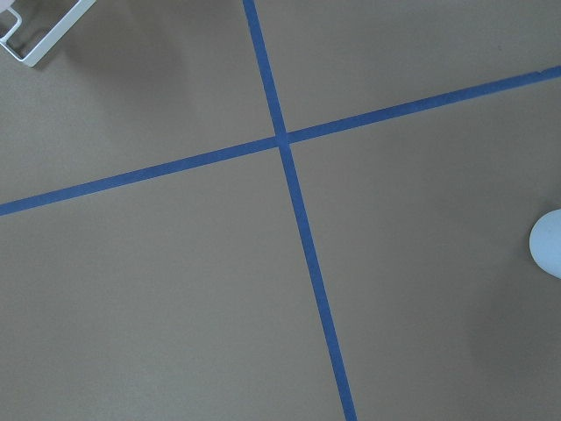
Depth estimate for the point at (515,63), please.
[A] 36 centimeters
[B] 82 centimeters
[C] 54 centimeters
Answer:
[A]
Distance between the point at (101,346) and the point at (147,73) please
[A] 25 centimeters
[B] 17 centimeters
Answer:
[A]
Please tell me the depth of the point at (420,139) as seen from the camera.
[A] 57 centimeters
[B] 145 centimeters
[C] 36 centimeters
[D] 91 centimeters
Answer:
[C]
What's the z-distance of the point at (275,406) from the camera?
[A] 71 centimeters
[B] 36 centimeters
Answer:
[B]
